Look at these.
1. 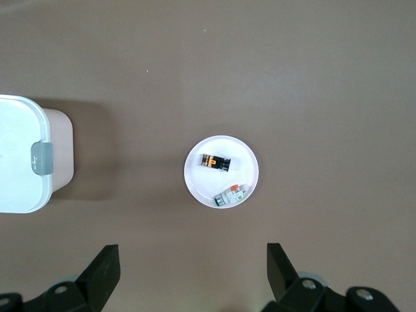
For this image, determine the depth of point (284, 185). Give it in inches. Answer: 25.2 inches
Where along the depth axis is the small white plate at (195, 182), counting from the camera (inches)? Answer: 25.3 inches
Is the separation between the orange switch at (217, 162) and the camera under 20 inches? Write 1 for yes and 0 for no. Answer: 0
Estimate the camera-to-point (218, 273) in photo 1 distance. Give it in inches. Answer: 26.9 inches
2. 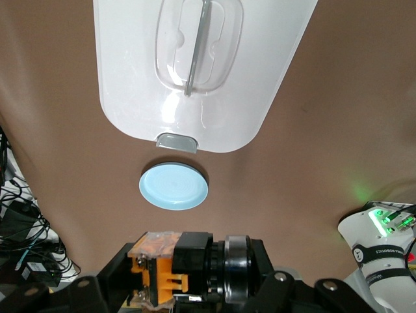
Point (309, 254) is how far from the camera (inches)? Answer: 39.7 inches
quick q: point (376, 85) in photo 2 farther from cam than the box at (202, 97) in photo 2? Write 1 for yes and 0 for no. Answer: 1
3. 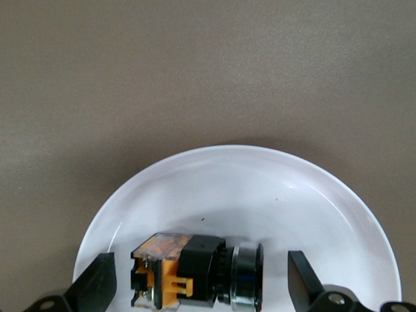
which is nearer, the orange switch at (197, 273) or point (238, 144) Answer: the orange switch at (197, 273)
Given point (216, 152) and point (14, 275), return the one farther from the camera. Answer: point (14, 275)
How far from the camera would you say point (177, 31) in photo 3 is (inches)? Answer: 6.5 inches
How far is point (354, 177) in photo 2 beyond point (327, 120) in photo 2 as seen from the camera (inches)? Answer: 5.1 inches
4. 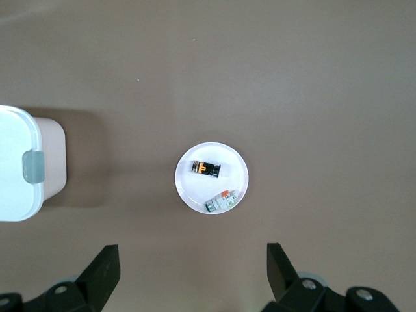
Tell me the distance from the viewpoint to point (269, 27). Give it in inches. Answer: 23.5 inches
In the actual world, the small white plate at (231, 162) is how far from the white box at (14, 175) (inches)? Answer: 18.6 inches
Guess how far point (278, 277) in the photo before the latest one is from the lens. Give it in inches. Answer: 7.0 inches
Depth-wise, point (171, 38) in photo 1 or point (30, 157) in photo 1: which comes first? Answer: point (30, 157) in photo 1
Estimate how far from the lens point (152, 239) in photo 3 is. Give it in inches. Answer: 6.7 inches
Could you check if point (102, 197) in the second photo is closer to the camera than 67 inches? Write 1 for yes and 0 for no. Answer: 1
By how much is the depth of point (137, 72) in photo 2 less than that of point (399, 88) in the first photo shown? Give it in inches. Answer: 10.5 inches
